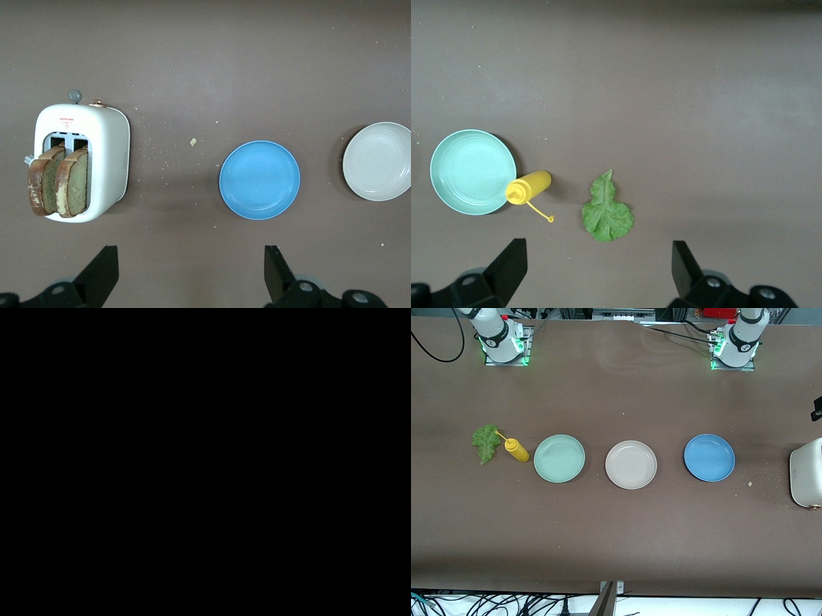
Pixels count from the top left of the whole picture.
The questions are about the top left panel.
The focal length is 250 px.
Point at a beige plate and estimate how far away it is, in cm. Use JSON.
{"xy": [377, 162], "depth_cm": 62.2}
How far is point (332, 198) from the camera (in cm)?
64.0
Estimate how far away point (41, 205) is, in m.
0.39
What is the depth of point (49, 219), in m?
0.63
